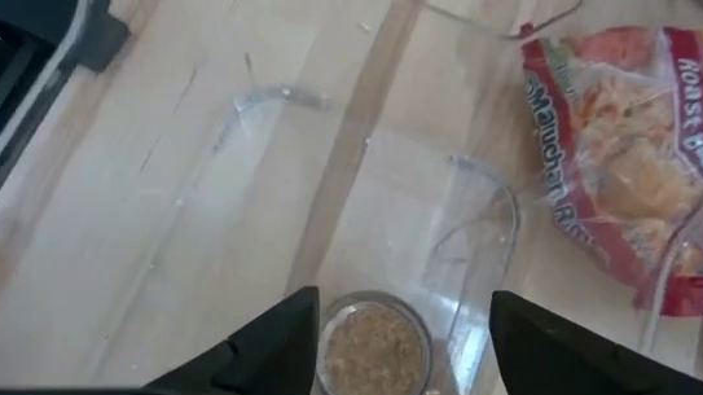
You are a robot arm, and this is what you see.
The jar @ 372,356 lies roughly 8cm from the fingertips.
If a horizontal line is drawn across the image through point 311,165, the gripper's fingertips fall below it.
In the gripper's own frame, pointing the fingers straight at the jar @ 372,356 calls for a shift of 1cm to the left and 5cm down.
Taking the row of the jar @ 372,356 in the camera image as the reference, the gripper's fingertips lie above it.
